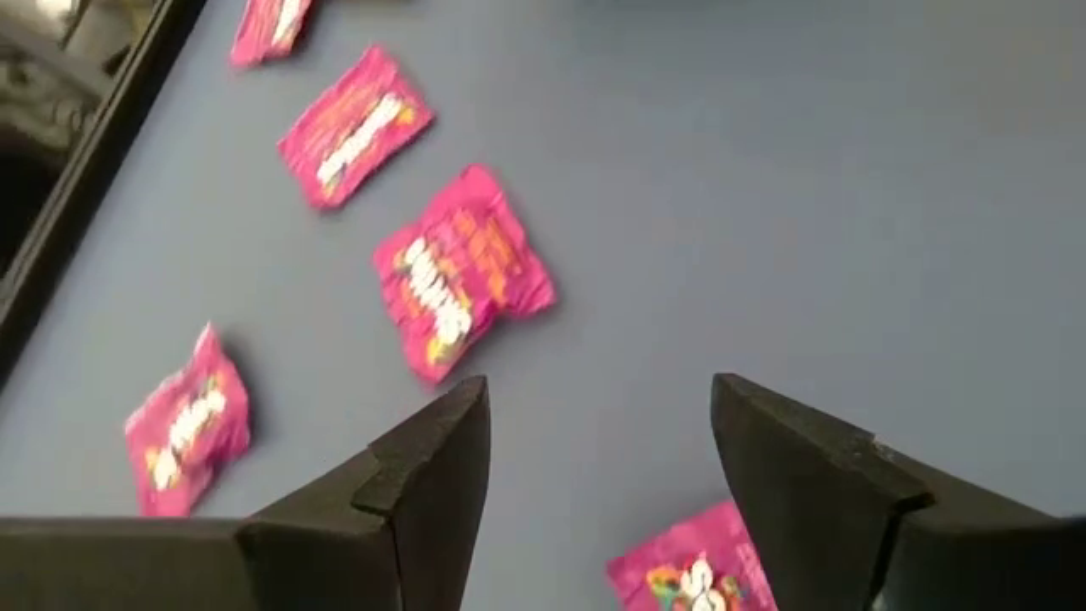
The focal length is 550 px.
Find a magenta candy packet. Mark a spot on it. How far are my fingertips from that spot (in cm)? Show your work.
Where the fingertips would meet: pixel (598, 407), depth: about 11.0 cm
Magenta candy packet: pixel (367, 116), depth: about 29.5 cm
Forward = object depth - fingertip depth = 29.5 - 11.0 = 18.5 cm
Right of the fingertips: about -10.7 cm
Down from the fingertips: about -12.4 cm
Total distance = sqrt(forward^2 + right^2 + down^2) = sqrt(18.5^2 + (-10.7)^2 + (-12.4)^2) = 24.7 cm
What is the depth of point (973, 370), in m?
0.165
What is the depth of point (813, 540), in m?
0.072
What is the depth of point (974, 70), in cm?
19.2
